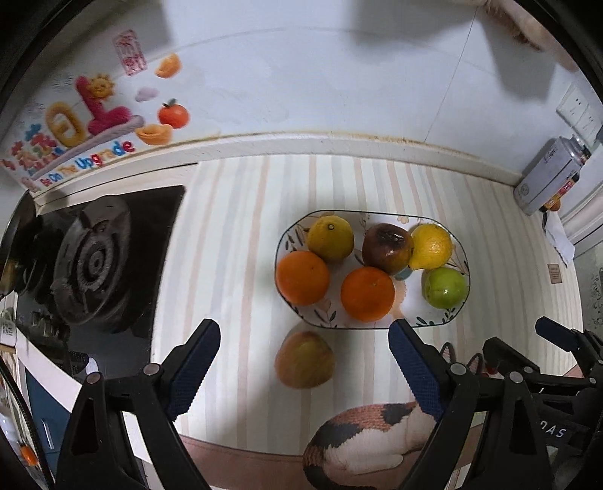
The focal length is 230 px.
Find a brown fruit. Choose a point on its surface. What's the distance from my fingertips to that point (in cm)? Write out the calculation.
Where the fingertips would meet: pixel (302, 316), depth ≈ 13.1 cm
Brown fruit: pixel (388, 245), depth ≈ 24.8 cm
Ahead = object depth - fingertip depth = 24.8 - 13.1 = 11.7 cm
Right of the fingertips ≈ 9.6 cm
Down from the fingertips ≈ -4.6 cm
Straight-line distance = sqrt(ahead^2 + right^2 + down^2) = sqrt(11.7^2 + 9.6^2 + (-4.6)^2) = 15.8 cm
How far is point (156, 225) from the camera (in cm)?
33.9
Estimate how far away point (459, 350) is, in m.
0.260
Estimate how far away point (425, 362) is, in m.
0.076
